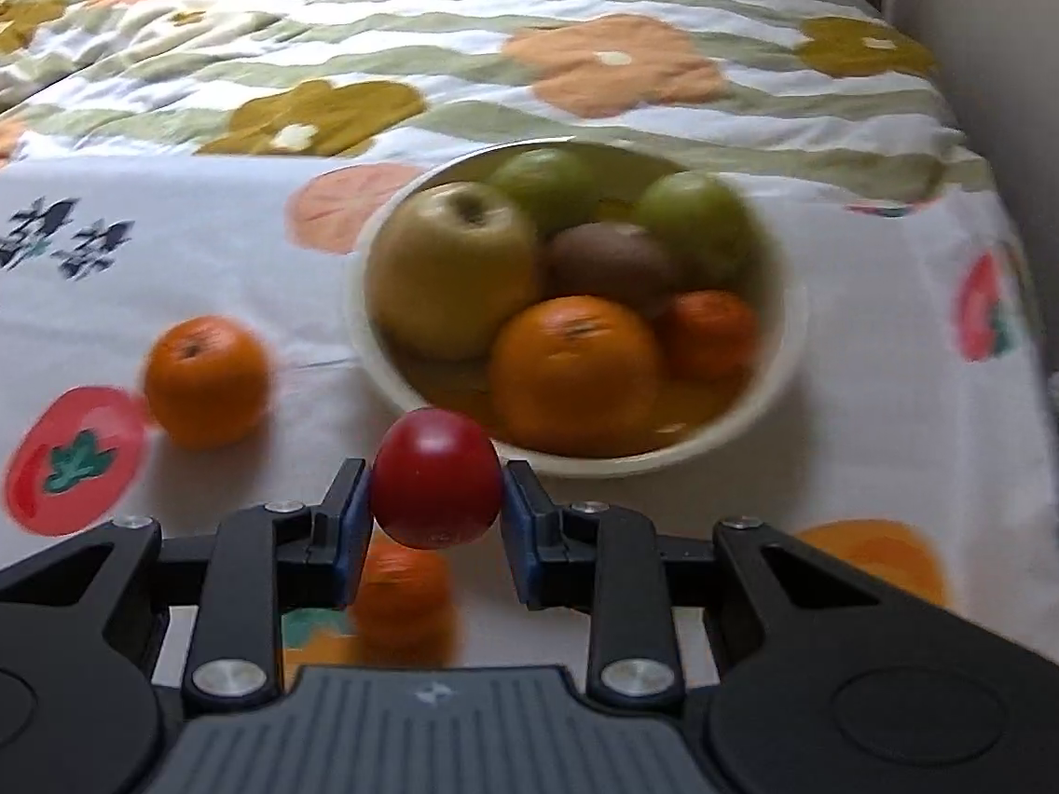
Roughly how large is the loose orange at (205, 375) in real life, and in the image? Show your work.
Real size ~ 5.6 cm
Opposite edges: (187, 320), (229, 445)
Apparent size = sqrt((229 - 187)**2 + (445 - 320)**2) = 132 px
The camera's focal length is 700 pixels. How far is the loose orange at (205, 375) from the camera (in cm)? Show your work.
Depth = focal length * real size / apparent size = 700 * 5.6 / 132 = 29.7 cm
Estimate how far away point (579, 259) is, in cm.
28.3
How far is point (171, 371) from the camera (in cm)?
27.3
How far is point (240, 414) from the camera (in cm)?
27.6
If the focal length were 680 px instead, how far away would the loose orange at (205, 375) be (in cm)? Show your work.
Depth = focal length * real size / apparent size = 680 * 5.6 / 132 = 28.8 cm
